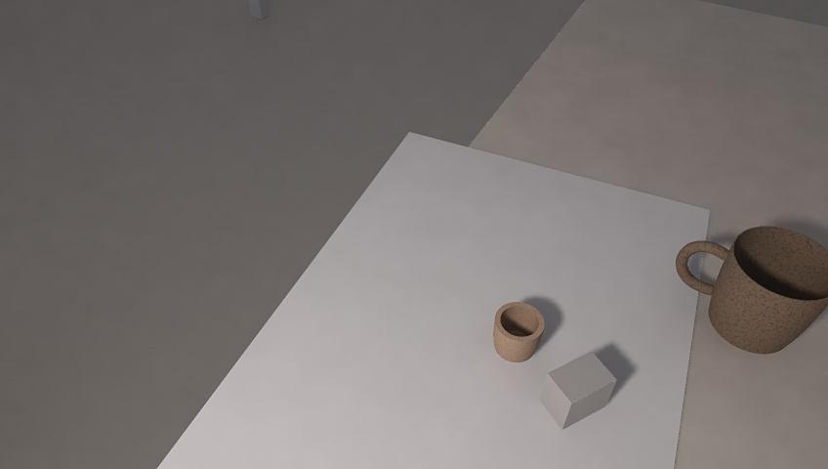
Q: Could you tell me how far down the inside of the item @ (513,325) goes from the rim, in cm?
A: ~3 cm.
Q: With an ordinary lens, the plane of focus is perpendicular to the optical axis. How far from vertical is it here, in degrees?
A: ~45 deg.
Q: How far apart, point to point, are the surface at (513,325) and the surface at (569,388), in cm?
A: ~9 cm.
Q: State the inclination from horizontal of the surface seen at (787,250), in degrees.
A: ~88 deg.
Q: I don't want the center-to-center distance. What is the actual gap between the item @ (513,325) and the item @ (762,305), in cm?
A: ~14 cm.
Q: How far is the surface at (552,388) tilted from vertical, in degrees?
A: ~1 deg.
